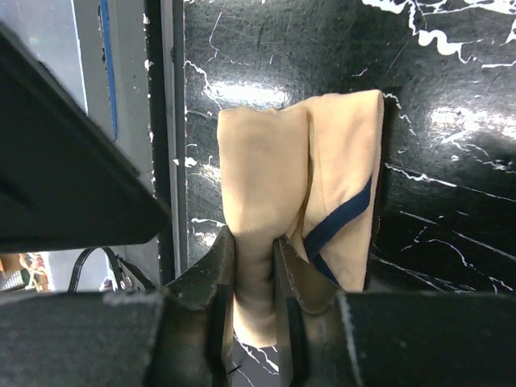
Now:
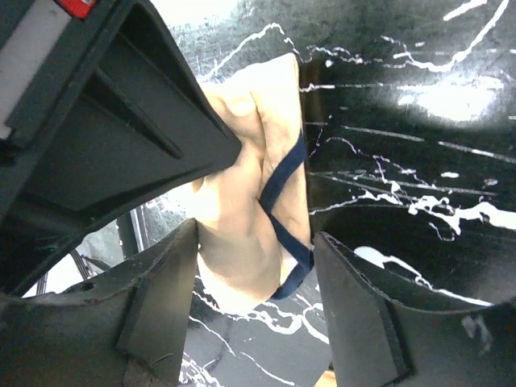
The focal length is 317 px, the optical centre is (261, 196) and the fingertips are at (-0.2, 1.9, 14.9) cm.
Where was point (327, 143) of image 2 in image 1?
[429, 243]
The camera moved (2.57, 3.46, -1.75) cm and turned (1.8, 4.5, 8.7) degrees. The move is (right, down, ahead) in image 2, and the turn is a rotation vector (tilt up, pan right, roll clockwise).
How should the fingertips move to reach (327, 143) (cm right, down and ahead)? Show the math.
In image 1: (429, 243)
Lens distortion: small
With the camera's turn undone = (429, 243) rotated by (-1.8, -4.5, -8.7) degrees = (405, 228)
Parallax in y = 228 − 143 = 85 px
Pixels from centre = 228 − 196 = 32 px
Depth = (focal length × move down − pixels from centre × move ahead) / parallax = (317 × 3.46 − 32 × (-1.75)) / 85 = (1096.82 − (-56)) / 85 = 1152.82 / 85 = 13.6 cm
Right of the camera = (x − centre x) × depth / focal length = (327 − 261) × 13.6 / 317 = 2.8 cm
Down from the camera = (y − centre y) × depth / focal length = (143 − 196) × 13.6 / 317 = -2.3 cm
Offset = (right, down, depth) − fingertips = (2.8, -2.3, 13.6) − (-0.2, 1.9, 14.9) = (3.0, -4.2, -1.3) cm
Between the fingers? no
